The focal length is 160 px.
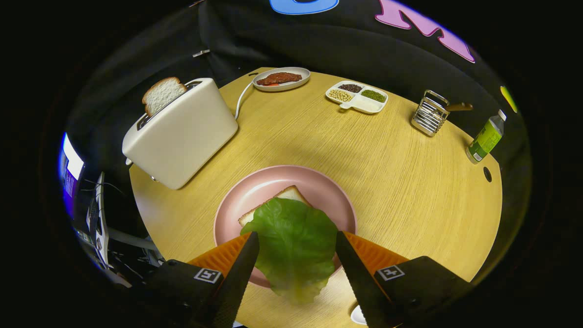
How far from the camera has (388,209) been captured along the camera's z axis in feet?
0.712

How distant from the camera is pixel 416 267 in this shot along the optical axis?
5.2 cm

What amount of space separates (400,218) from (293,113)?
0.360 meters

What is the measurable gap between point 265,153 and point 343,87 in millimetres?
340

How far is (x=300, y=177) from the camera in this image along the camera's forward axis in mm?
260

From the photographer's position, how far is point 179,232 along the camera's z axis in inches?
9.68

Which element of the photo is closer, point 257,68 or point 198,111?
point 198,111

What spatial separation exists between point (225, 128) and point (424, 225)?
1.457ft

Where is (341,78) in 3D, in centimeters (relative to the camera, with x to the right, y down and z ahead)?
(17.8, -36.6, 49.9)

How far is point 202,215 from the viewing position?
26.3cm

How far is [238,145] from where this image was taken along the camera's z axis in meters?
0.355

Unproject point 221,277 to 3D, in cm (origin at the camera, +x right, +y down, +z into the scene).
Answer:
(-4.1, 7.2, 6.2)

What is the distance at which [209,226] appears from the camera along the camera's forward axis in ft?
0.815

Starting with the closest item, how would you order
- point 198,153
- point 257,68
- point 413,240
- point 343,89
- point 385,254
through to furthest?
point 385,254
point 413,240
point 198,153
point 343,89
point 257,68

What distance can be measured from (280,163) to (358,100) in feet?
0.931

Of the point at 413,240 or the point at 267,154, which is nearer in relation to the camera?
the point at 413,240

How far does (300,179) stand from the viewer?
261 millimetres

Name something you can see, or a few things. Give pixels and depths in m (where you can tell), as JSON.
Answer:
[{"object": "pink plate", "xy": [254, 187], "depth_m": 0.263}, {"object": "leafy greens", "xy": [294, 243]}, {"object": "cream toaster", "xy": [183, 133], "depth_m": 0.246}, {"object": "green bottle", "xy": [485, 138]}, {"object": "metal rack", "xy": [429, 116], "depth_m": 0.268}, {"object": "table", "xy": [397, 177], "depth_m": 0.246}]
